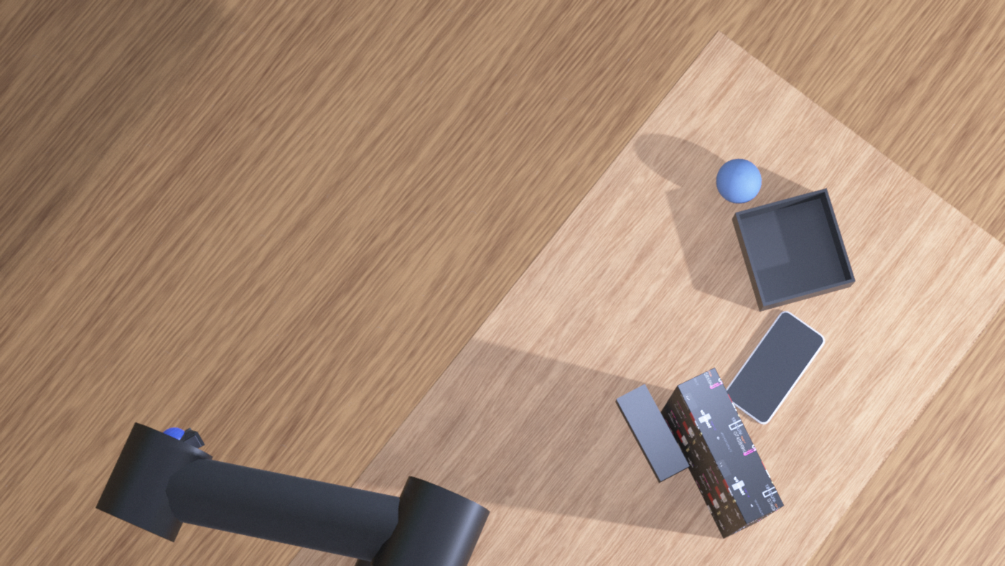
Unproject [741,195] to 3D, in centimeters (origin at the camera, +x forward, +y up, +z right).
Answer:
(318.5, 12.8, 35.0)

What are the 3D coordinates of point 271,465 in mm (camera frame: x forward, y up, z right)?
(4092, -342, -434)

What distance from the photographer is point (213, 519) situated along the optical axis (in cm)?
248.0

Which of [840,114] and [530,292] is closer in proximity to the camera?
[530,292]

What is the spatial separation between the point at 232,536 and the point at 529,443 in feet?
3.53

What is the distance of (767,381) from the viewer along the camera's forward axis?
10.434 ft

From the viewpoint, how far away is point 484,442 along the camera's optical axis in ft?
10.40

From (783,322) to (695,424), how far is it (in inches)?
14.15

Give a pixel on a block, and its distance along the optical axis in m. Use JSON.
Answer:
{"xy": [652, 433], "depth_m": 3.142}

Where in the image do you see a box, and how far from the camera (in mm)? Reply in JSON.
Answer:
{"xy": [720, 454], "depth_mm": 2884}

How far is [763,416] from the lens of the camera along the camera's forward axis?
3.17 m

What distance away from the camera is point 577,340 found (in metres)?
3.20

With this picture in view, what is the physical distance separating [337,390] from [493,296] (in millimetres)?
347

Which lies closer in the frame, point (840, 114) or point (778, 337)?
point (778, 337)

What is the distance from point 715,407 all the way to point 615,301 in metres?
0.36

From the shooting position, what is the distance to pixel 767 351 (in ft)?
10.46

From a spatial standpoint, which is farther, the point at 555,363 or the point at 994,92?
the point at 994,92

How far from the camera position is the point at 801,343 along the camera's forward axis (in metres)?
3.19

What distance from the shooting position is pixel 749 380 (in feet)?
10.43
